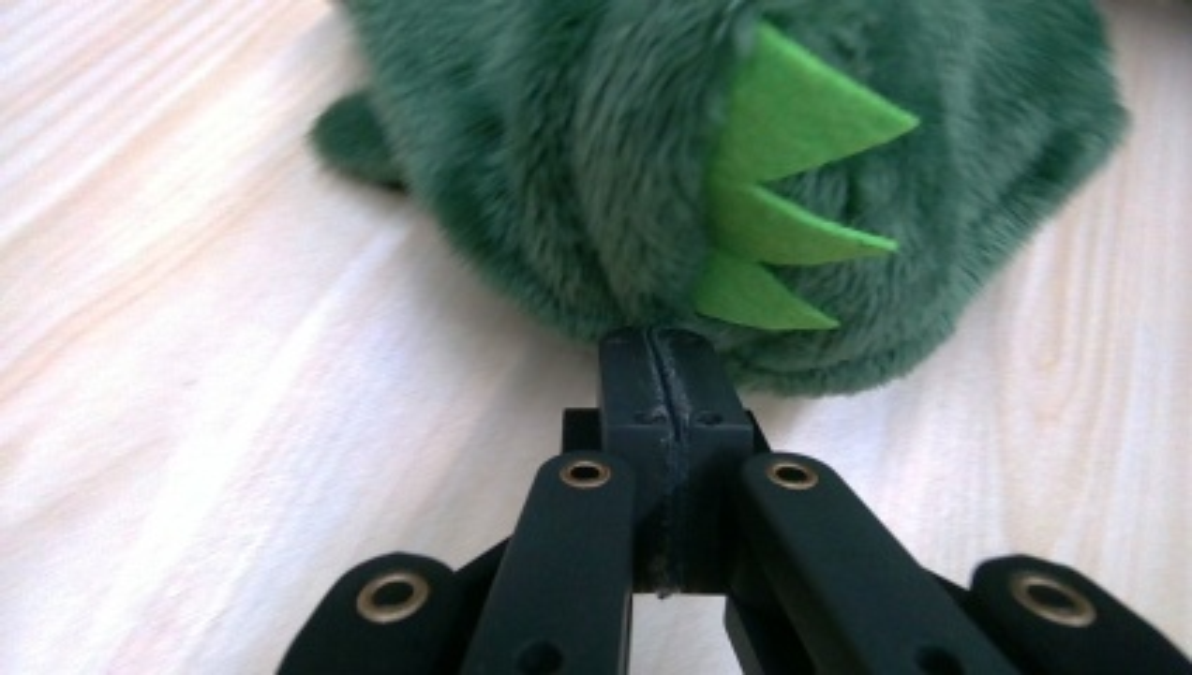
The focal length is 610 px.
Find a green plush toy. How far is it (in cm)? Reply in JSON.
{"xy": [760, 172], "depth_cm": 7.5}
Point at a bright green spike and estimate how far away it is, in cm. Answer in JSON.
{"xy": [743, 296], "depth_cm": 8.9}
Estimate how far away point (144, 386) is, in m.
0.118
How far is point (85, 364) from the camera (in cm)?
11.8
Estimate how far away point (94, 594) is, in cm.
10.3
